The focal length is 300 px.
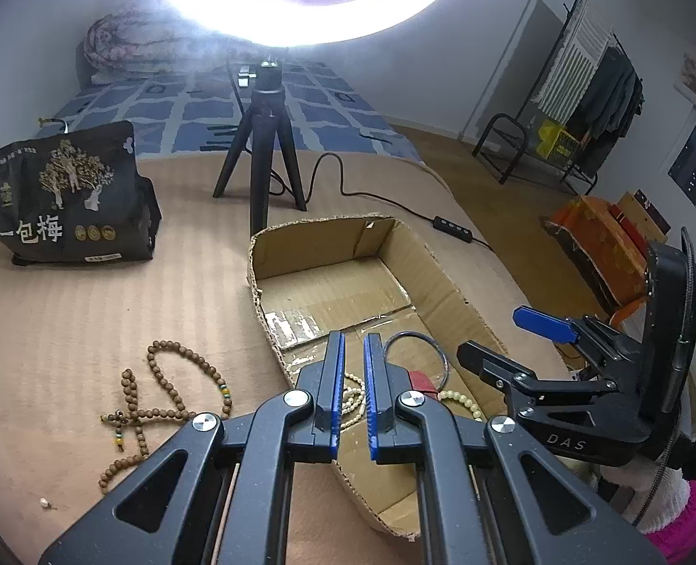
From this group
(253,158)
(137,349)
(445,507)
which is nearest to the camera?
(445,507)

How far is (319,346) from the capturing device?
260 mm

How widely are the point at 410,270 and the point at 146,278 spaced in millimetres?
282

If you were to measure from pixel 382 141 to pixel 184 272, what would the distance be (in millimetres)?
538

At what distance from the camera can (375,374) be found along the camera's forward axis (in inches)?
3.55

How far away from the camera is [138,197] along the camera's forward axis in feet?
0.708

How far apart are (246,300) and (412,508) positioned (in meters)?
0.239

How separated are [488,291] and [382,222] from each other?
7.65 inches

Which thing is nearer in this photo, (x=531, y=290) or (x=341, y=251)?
(x=341, y=251)

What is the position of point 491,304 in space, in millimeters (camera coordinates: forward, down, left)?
(370, 31, -195)

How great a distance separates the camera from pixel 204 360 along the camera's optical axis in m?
0.222

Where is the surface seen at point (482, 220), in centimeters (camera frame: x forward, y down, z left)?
(122.6, -27.8, -61.3)

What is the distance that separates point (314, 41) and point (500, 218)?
1.361 meters

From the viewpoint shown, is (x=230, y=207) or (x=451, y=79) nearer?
(x=230, y=207)

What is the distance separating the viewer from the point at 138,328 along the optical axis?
218 mm

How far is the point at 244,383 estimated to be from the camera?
0.225m

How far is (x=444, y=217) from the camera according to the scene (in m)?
0.476

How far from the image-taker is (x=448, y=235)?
1.455ft

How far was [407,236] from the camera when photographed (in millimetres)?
312

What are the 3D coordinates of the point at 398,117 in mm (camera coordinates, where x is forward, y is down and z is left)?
(1653, -1046, -320)

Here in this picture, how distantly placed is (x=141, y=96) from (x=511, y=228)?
5.101ft

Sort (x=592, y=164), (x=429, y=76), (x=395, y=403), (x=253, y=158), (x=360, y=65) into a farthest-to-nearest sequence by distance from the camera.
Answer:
(x=592, y=164), (x=429, y=76), (x=360, y=65), (x=253, y=158), (x=395, y=403)

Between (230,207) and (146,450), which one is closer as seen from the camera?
(146,450)
